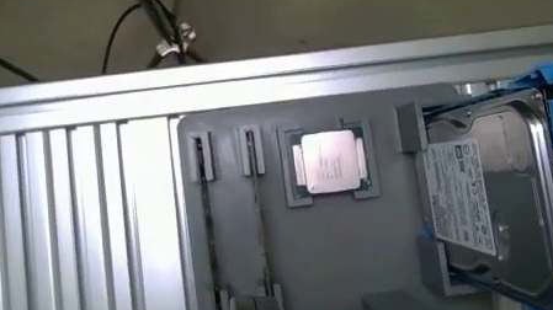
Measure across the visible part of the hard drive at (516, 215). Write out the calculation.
True size ≈ 9.9 cm
Edge pixels: (499, 96), (529, 304)
Size in the image = √((529 - 499)² + (304 - 96)²) = 210 px
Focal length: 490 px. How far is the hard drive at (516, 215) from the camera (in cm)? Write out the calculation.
Distance = focal length · true size / size in the image = 490 · 9.9 / 210 = 23.1 cm
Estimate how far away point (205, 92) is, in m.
0.368
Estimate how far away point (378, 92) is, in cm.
35.6
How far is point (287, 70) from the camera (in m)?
0.365
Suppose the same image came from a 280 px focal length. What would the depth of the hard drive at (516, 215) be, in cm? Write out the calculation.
Distance = focal length · true size / size in the image = 280 · 9.9 / 210 = 13.2 cm
